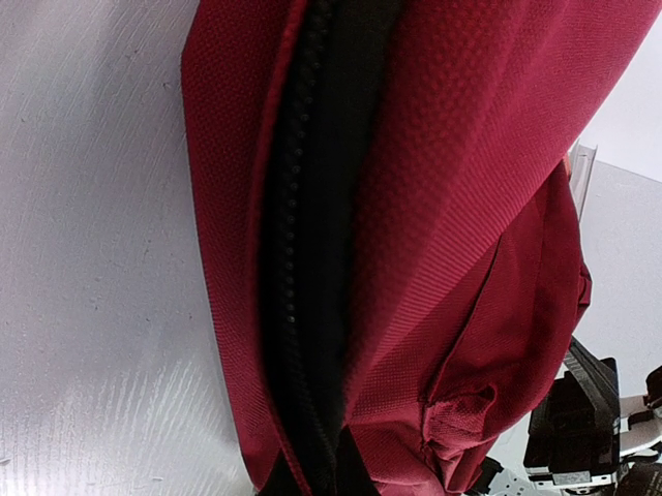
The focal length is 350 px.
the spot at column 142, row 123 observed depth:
69 mm.
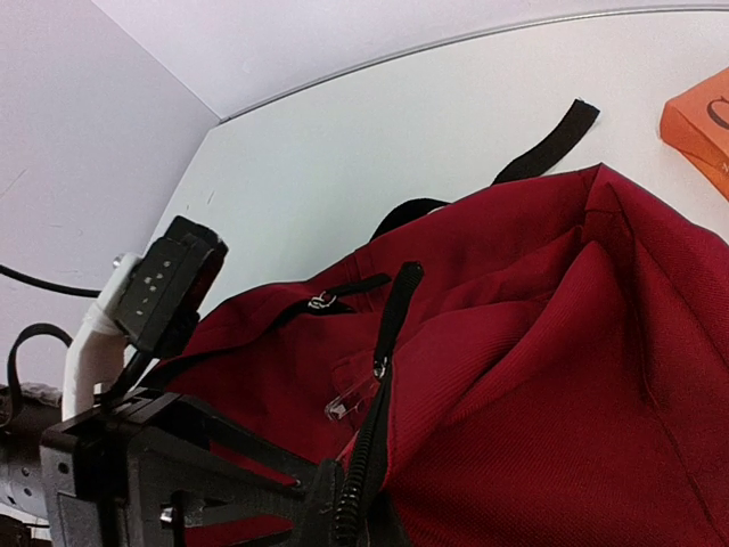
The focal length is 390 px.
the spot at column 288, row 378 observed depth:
240 mm.
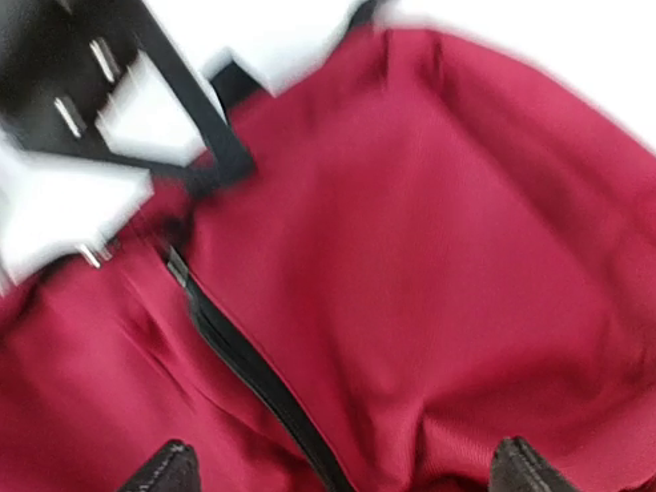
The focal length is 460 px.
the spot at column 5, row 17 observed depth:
99 mm.
